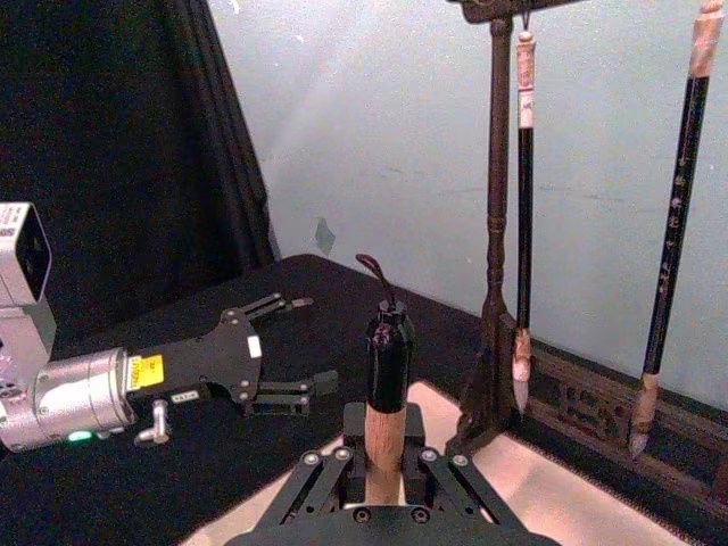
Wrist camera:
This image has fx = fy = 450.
[INFO] 3D dist the point at (273, 288) to the point at (445, 38): 0.468 metres.
[INFO] 3D dist the point at (718, 185) to the point at (107, 152): 0.849 metres.
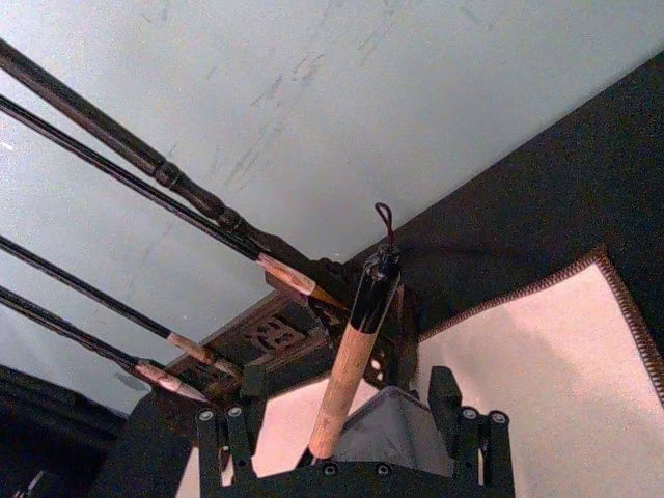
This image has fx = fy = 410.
[INFO] 3D dist the point at (51, 159) to the point at (490, 277): 0.460 metres.
[INFO] 3D dist the point at (120, 176) to the point at (101, 278): 0.454 metres.
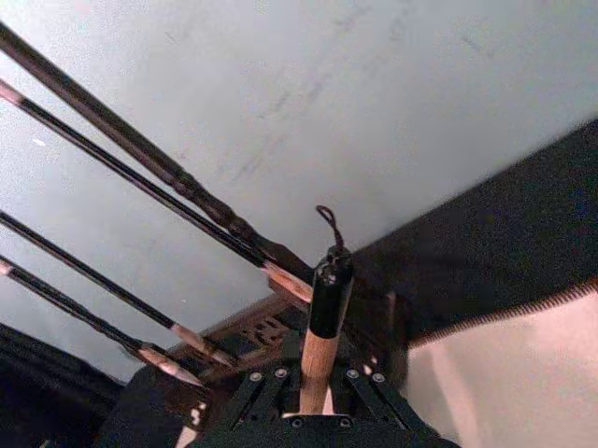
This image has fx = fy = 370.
[INFO] 3D dist the point at (420, 334) to the point at (493, 370): 0.066 metres.
[INFO] 3D dist the point at (109, 46) to the point at (528, 21): 0.346 metres.
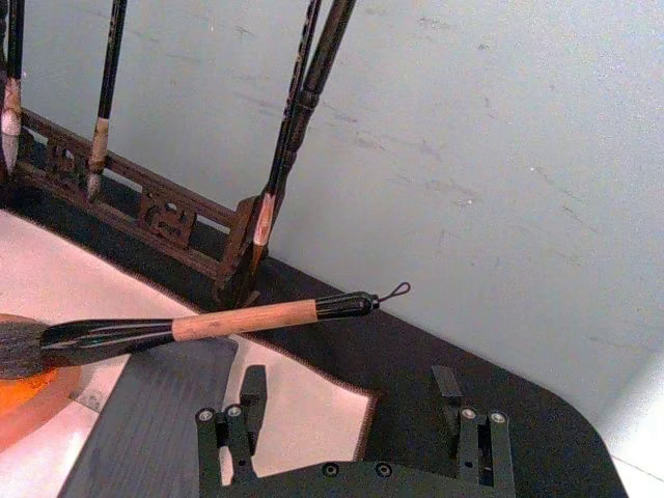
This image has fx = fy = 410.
[INFO] 3D dist the point at (523, 107) to the point at (100, 370): 0.402 metres.
[INFO] 3D dist the point at (310, 327) to the point at (120, 331): 0.191 metres.
